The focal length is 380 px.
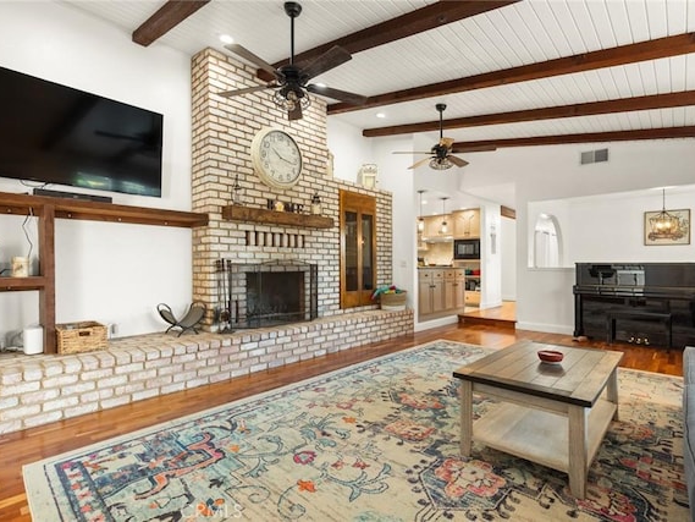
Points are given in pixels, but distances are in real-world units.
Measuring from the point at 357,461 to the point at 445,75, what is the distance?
3.96m

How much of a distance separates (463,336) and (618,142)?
12.3ft

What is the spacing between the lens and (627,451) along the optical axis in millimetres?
2338

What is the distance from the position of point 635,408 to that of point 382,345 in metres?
2.85

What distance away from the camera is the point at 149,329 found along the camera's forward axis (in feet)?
12.6

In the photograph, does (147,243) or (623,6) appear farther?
(147,243)

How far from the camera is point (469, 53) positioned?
12.2 feet

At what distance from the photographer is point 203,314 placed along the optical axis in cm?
399

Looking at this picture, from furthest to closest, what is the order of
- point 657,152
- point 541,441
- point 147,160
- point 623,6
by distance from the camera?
1. point 657,152
2. point 147,160
3. point 623,6
4. point 541,441

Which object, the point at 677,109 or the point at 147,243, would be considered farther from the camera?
the point at 677,109

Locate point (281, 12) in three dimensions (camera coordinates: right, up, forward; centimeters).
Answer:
(-58, 217, 327)

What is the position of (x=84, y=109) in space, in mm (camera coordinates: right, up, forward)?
(-2307, 1329, 3233)

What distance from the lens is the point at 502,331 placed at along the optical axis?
6531 millimetres

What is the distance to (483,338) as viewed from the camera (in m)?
5.96

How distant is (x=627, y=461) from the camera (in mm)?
2222

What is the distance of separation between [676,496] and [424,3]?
357 centimetres

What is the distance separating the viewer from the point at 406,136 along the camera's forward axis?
641 centimetres

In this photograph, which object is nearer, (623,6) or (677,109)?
(623,6)

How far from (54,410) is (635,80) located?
6070mm

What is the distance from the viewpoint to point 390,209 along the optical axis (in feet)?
21.4

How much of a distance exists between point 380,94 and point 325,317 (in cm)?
306

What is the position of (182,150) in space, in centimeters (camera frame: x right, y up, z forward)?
(-183, 122, 412)

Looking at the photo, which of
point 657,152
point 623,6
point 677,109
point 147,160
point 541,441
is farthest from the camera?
point 657,152
